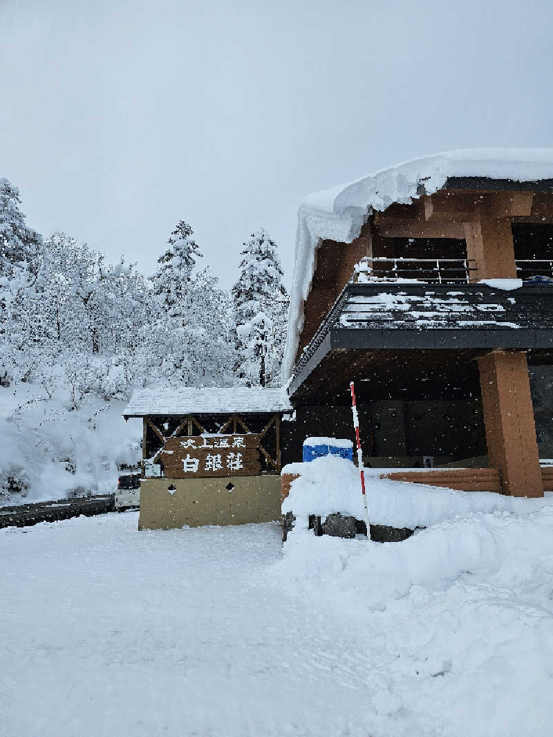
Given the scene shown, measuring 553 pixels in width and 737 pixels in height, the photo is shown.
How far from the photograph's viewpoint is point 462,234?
9648 millimetres

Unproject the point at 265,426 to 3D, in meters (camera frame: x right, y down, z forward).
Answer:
(-0.34, 1.75, 13.26)

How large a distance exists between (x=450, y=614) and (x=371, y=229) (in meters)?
7.83

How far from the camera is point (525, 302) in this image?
27.2ft

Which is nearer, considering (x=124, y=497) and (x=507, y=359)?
(x=507, y=359)

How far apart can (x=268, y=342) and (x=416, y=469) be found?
20.8 metres

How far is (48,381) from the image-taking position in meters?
29.8

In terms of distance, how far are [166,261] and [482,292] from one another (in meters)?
32.6

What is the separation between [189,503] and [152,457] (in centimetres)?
215

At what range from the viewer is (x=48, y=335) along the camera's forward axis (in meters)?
33.7

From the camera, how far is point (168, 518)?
11.8 m

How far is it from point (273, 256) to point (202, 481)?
957 inches

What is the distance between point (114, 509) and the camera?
1862 cm

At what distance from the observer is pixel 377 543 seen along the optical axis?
6309mm

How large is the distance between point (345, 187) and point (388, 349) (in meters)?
3.23

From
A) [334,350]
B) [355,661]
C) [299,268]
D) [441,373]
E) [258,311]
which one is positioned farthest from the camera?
[258,311]

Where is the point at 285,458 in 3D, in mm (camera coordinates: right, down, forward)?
(305, 2944, 14406)

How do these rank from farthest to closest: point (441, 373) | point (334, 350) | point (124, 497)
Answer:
point (124, 497) > point (441, 373) > point (334, 350)

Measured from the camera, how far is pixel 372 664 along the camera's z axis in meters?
3.68

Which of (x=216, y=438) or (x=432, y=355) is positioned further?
(x=216, y=438)

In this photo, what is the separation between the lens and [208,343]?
31.7 m

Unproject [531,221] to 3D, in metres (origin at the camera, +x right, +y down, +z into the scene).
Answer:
(5.47, -3.15, 9.46)

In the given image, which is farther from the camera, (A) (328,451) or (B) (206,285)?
(B) (206,285)
